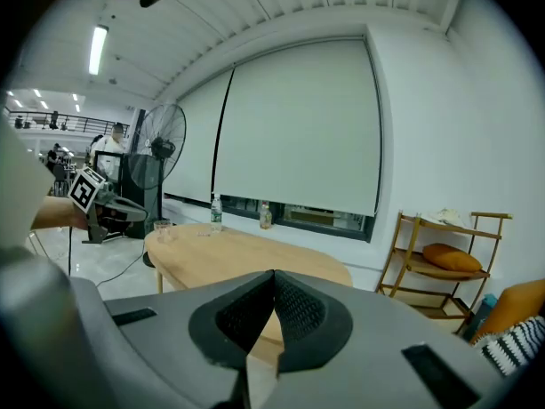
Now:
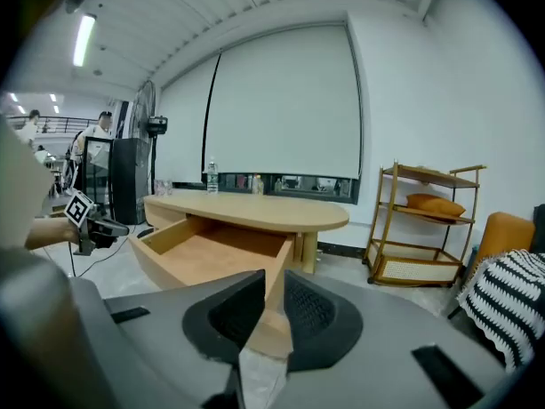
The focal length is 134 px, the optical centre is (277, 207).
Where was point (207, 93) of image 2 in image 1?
[220, 110]
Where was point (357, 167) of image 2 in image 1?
[374, 203]
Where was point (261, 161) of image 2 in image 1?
[272, 189]
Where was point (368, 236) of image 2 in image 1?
[378, 280]
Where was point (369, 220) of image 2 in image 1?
[380, 265]
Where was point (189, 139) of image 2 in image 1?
[201, 156]
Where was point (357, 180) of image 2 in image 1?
[372, 218]
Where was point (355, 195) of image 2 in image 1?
[368, 231]
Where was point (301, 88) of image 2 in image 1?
[317, 110]
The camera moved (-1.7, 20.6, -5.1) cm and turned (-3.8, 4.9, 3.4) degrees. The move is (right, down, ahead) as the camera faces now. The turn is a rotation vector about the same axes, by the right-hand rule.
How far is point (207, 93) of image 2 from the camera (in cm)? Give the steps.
Match in image 1: (220, 110)
Lens distortion: too large to triangulate
Depth ≈ 137.3 cm
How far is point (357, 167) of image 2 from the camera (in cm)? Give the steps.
Match in image 1: (374, 203)
Lens distortion: too large to triangulate
Depth ≈ 101.7 cm
